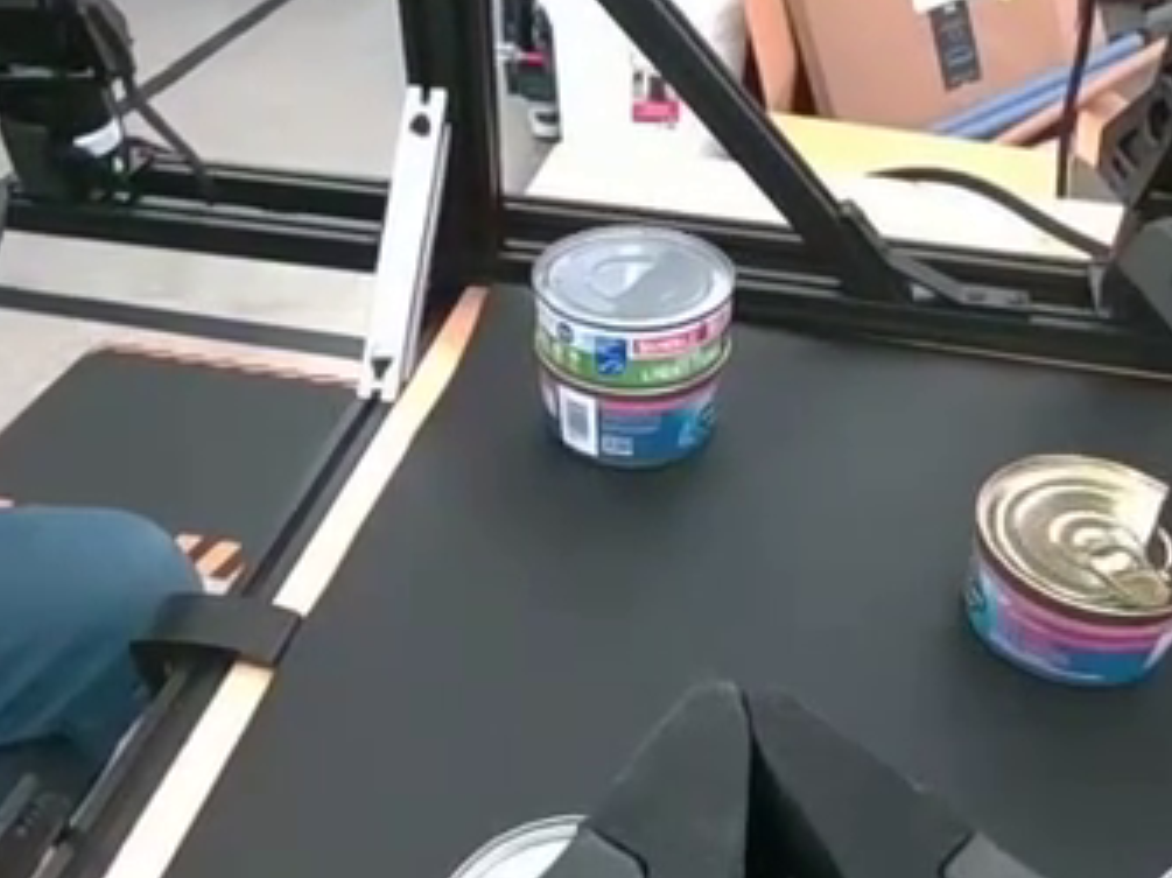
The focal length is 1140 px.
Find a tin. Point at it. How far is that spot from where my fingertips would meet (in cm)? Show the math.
Where the fingertips would meet: pixel (737, 730), depth ~ 10.9 cm
Tin: pixel (1079, 603), depth ~ 39.4 cm
Forward = object depth - fingertip depth = 39.4 - 10.9 = 28.5 cm
Right of the fingertips ~ 14.6 cm
Down from the fingertips ~ 0.5 cm
Distance = sqrt(forward**2 + right**2 + down**2) = sqrt(28.5**2 + 14.6**2 + 0.5**2) = 32.0 cm
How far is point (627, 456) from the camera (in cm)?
49.9
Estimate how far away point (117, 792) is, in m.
0.38
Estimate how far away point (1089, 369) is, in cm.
56.7
